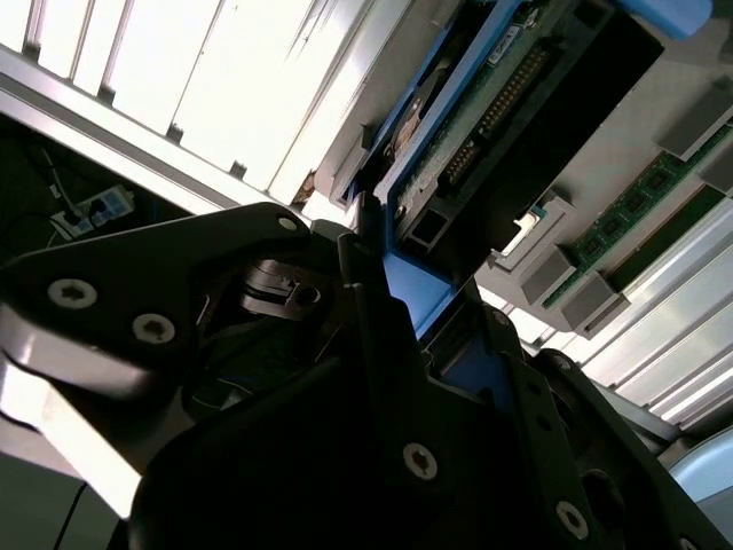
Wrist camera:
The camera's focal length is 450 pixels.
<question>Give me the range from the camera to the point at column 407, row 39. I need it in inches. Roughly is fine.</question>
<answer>9 inches</answer>
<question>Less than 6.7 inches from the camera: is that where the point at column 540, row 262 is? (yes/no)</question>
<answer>No</answer>
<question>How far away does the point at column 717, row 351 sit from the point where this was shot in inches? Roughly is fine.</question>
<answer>13 inches</answer>
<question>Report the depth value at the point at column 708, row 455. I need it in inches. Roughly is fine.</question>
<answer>13 inches</answer>
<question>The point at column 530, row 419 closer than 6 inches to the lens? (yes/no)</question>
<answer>Yes</answer>
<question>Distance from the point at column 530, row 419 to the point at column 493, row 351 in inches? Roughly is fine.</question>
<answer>1 inch</answer>
